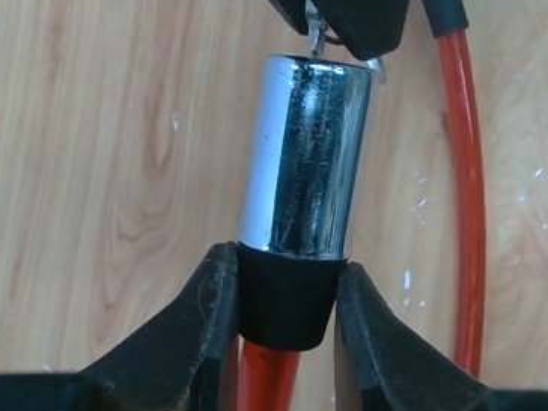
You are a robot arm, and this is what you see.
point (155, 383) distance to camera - 8 centimetres
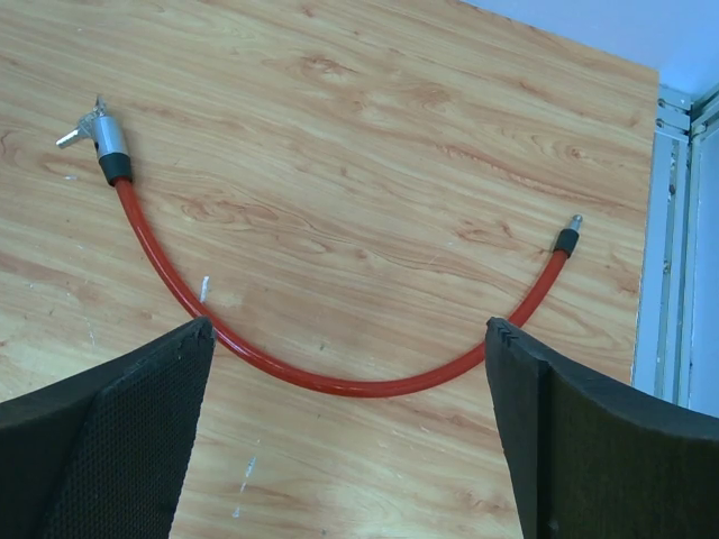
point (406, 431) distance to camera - 38 centimetres
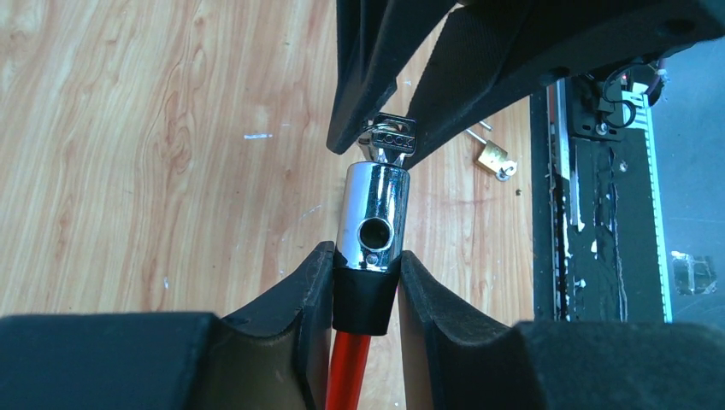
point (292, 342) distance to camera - 6 centimetres
